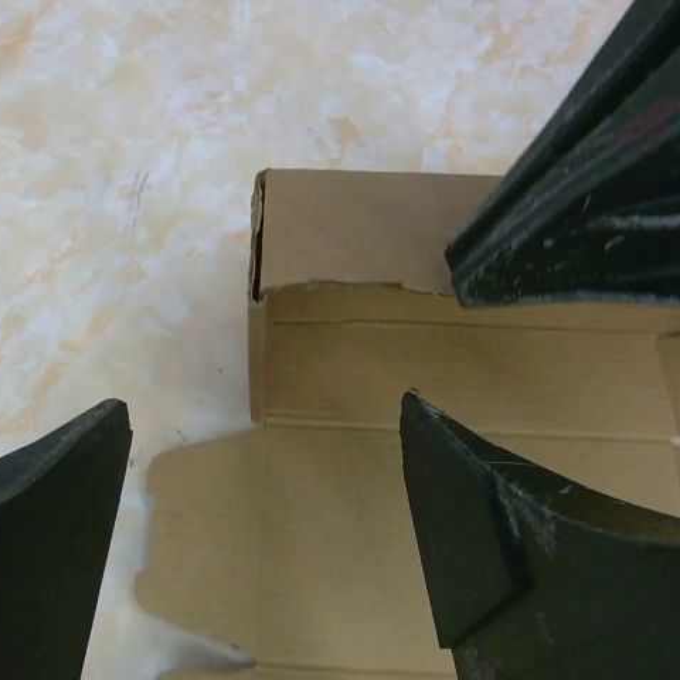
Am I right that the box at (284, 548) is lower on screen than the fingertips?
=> yes
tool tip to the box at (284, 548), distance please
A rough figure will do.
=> 10 cm
